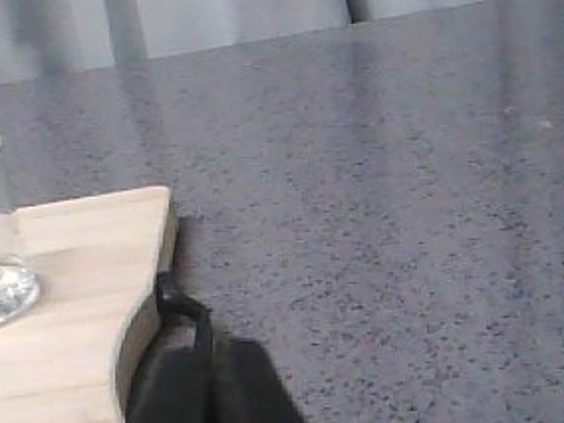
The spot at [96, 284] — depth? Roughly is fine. 0.35 meters.
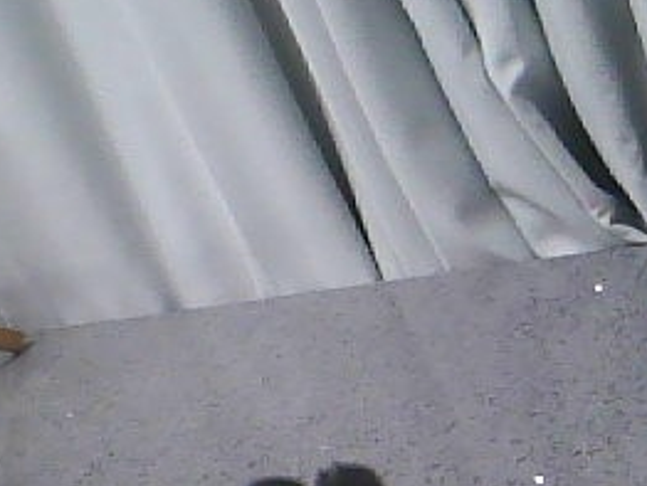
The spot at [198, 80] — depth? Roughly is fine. 0.84 meters.
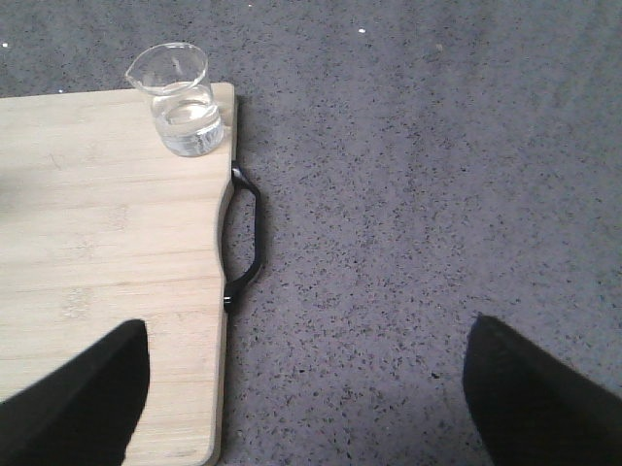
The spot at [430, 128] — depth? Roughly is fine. 0.37 meters.
